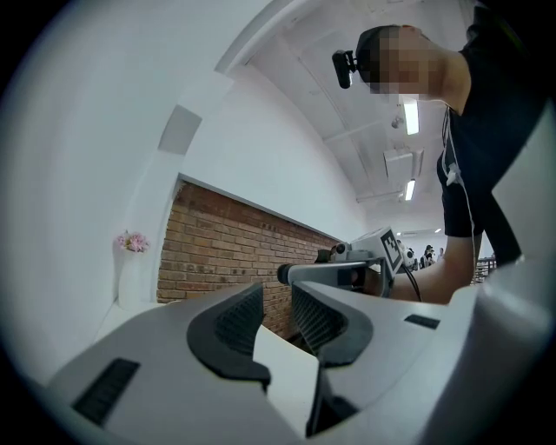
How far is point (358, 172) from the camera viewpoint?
2536 millimetres

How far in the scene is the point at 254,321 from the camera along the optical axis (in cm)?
9.6

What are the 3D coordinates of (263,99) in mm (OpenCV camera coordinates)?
(-132, -1202, 1015)

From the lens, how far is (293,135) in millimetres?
1307

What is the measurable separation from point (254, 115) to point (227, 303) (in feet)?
4.250

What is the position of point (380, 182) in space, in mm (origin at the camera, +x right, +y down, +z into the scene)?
(2650, -1000, 2766)

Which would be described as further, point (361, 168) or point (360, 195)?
point (360, 195)

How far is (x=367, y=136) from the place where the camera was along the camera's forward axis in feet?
5.729

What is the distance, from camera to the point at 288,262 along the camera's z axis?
50.18 inches

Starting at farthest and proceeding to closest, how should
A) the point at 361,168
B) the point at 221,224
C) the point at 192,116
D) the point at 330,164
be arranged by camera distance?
the point at 361,168, the point at 330,164, the point at 221,224, the point at 192,116

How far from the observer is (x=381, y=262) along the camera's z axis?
0.137 m

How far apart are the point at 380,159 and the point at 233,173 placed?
9.507ft

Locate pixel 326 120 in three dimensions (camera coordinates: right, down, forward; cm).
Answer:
(71.7, -147.6, 157.4)

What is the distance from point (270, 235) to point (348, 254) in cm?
96.6

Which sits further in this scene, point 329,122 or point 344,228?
point 344,228

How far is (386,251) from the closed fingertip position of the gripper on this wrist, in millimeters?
144

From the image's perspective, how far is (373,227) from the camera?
375.1 centimetres

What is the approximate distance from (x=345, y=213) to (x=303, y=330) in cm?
257.6

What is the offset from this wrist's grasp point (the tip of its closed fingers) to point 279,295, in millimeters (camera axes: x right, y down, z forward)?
(13, 649, 1039)

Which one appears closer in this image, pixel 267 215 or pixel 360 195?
pixel 267 215

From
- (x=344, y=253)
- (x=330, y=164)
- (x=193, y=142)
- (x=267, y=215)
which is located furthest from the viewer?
(x=330, y=164)

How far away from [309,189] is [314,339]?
1.466m

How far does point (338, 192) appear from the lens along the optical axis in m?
2.143

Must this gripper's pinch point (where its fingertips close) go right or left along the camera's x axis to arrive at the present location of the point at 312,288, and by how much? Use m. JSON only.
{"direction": "right", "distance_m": 0.019}

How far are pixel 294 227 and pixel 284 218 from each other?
10.49 inches

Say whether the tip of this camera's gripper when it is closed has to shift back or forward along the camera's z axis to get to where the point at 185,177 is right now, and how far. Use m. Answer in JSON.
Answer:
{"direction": "forward", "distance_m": 0.501}

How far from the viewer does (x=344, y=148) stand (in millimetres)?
2003
